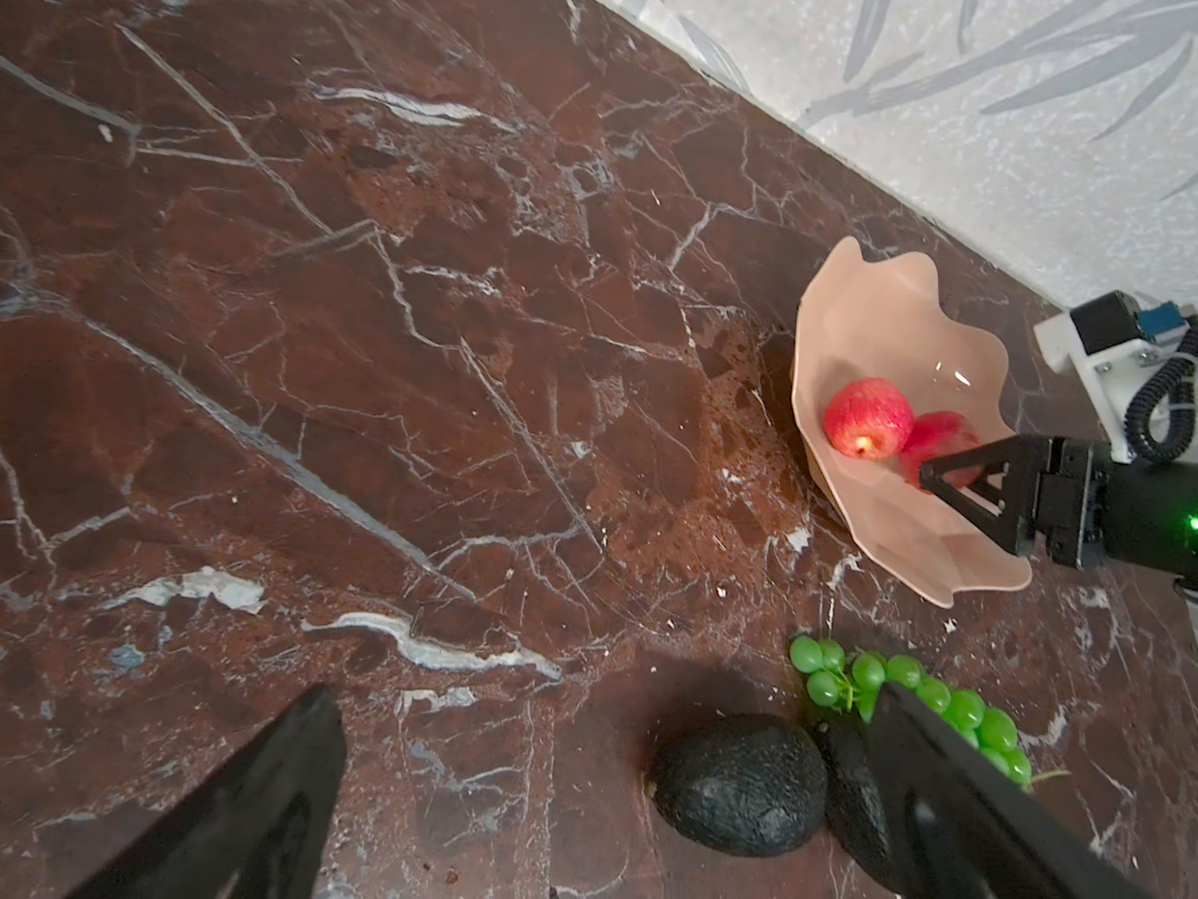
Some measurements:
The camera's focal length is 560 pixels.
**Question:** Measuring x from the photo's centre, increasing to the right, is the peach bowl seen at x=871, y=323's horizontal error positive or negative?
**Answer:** Positive

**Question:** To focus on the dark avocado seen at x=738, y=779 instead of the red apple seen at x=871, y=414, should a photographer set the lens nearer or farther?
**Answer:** Nearer

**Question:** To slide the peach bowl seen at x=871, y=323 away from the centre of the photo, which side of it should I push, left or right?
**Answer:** Left

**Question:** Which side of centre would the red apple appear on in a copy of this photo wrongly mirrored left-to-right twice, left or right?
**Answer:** Right

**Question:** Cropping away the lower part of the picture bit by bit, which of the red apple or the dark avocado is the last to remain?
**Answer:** The red apple

